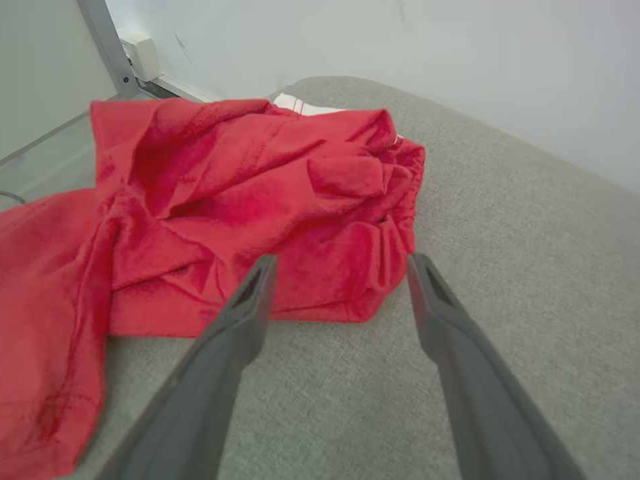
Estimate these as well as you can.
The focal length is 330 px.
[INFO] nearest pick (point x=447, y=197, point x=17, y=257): Point x=17, y=257.
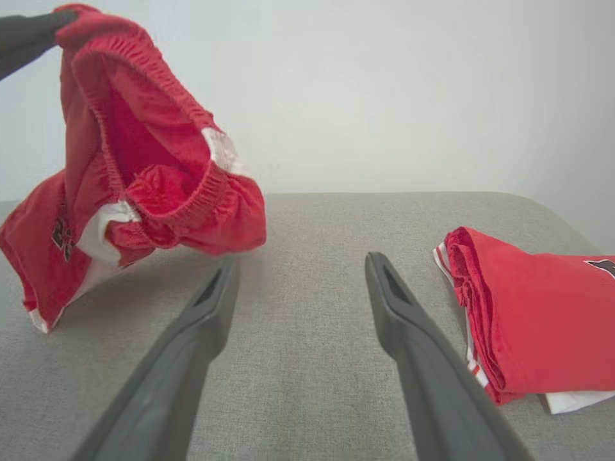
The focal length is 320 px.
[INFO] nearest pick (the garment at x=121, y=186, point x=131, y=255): The garment at x=121, y=186.
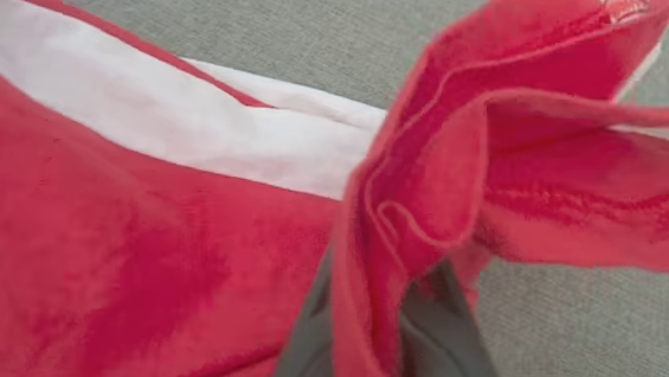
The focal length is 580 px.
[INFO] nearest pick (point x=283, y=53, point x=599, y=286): Point x=599, y=286.
